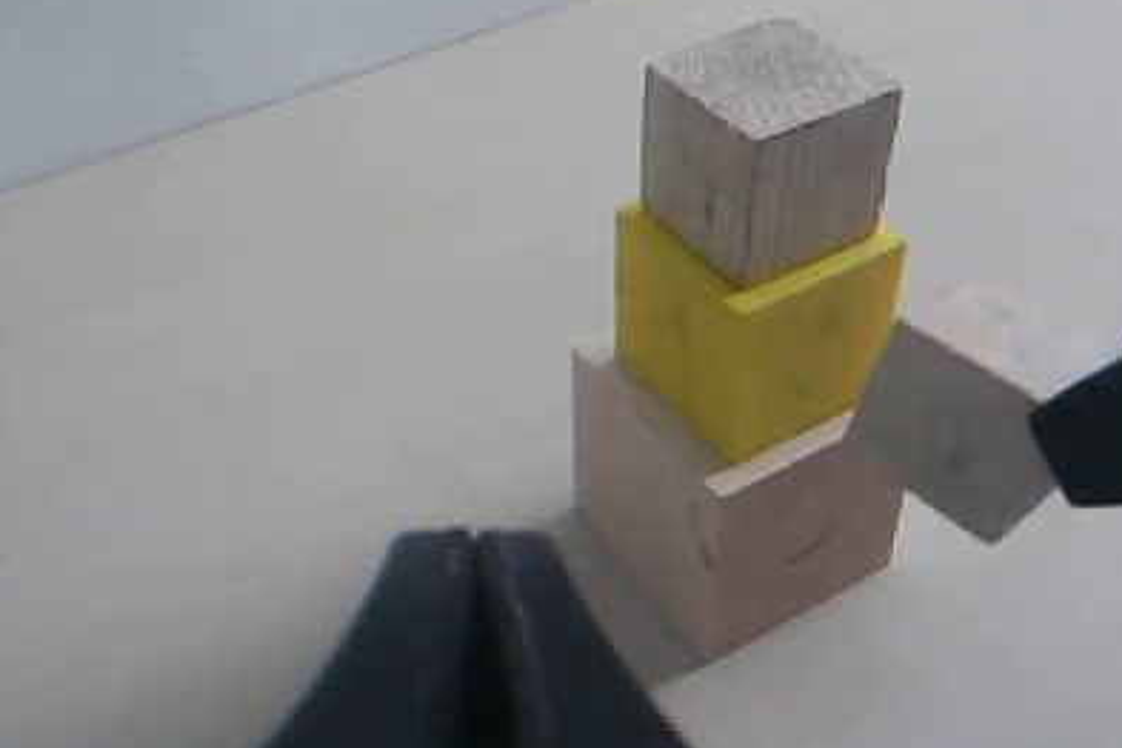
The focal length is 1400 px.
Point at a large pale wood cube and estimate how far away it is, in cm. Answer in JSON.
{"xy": [766, 124], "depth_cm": 33.2}
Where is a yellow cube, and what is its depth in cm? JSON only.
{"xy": [766, 361], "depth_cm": 36.5}
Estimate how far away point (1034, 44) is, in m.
0.690
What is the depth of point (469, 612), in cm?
9.9
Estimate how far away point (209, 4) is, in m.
0.630
